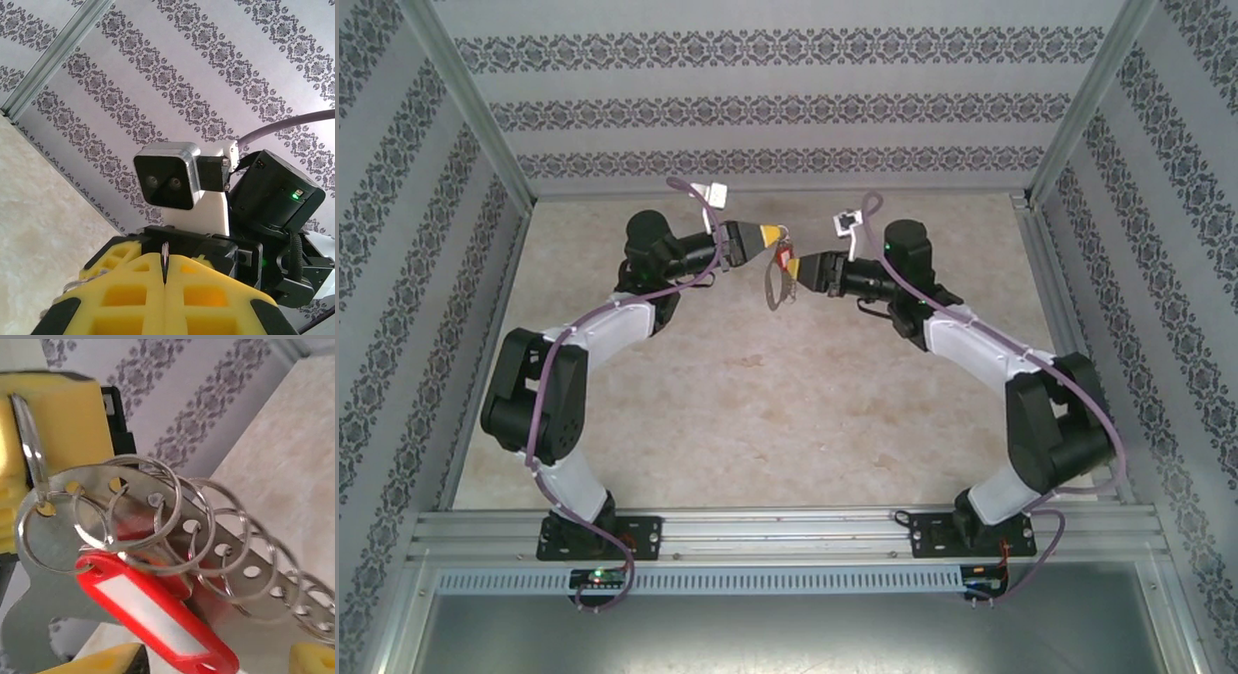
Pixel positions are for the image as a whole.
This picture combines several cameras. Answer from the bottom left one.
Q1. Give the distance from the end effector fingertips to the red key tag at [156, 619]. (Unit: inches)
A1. roughly 0.7 inches

